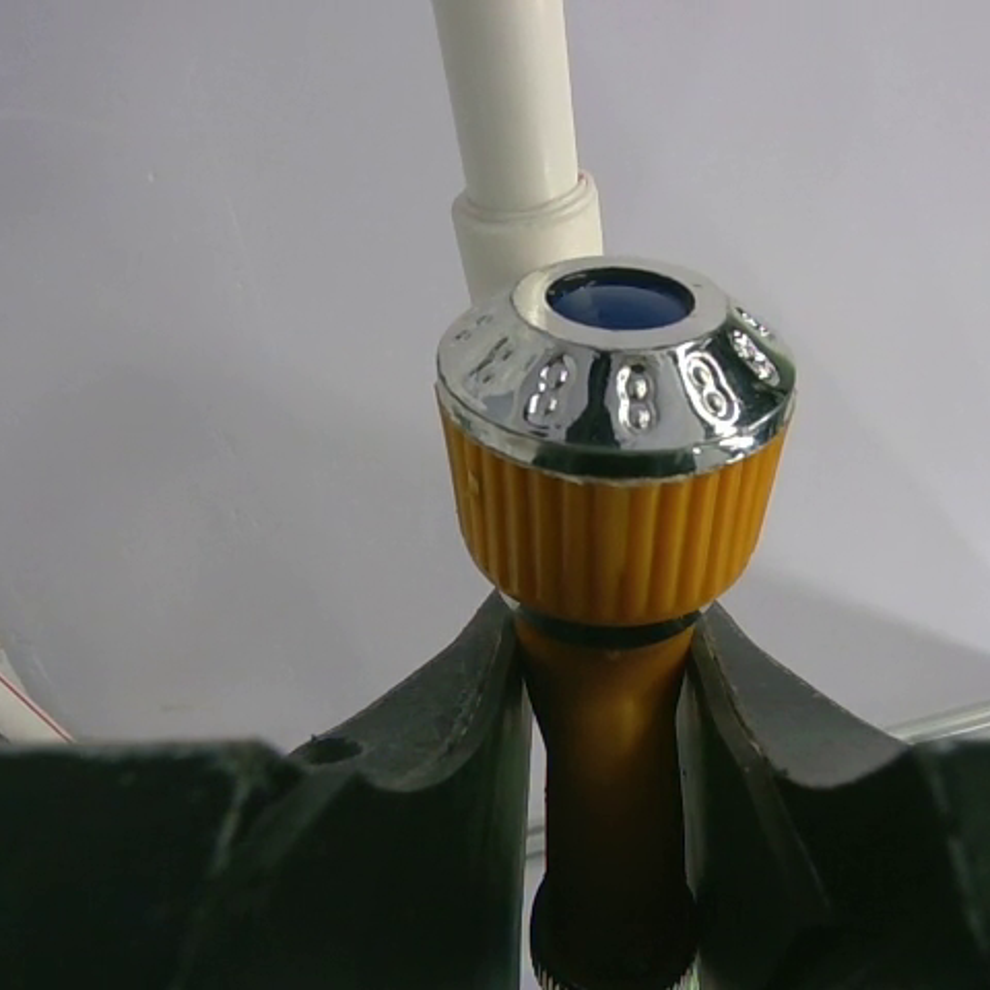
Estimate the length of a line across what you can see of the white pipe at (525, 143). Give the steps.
Actual size ≈ 2.5 cm
Edge pixels: (460, 150), (574, 139)
Size in pixels = √((574 - 460)² + (150 - 139)²) = 115 px
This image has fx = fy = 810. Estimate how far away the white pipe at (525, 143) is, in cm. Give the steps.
Depth = focal length · actual size / size in pixels = 810 · 2.5 / 115 = 17.6 cm
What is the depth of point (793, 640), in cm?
72.2
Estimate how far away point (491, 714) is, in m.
0.085
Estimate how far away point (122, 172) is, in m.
0.473
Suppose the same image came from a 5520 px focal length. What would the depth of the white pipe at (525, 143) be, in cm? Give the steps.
Depth = focal length · actual size / size in pixels = 5520 · 2.5 / 115 = 120.0 cm
